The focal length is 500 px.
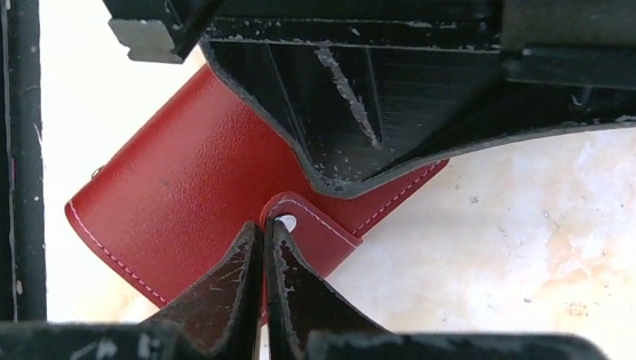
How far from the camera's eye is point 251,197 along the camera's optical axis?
0.515ft

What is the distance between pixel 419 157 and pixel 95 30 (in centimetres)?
11.2

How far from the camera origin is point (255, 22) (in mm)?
75

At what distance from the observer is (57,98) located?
158 millimetres

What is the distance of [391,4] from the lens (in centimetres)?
6.6

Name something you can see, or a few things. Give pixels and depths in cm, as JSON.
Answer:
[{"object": "holder", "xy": [183, 197], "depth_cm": 15.3}]

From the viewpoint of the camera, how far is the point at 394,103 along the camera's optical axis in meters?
0.103

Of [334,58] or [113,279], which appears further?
[113,279]

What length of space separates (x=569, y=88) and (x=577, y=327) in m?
0.165

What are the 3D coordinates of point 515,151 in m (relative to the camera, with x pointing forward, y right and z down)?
(0.184, 0.071, -0.011)

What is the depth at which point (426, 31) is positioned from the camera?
6.6 centimetres

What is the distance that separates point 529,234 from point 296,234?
95 millimetres

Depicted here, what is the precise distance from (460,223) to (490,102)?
10.3 cm

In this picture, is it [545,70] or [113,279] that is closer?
[545,70]

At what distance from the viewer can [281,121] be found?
0.376ft

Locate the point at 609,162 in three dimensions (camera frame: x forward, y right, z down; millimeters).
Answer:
(191, 107, -7)

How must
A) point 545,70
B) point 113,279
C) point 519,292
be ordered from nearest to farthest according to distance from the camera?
point 545,70 < point 113,279 < point 519,292

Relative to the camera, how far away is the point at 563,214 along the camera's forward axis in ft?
0.639
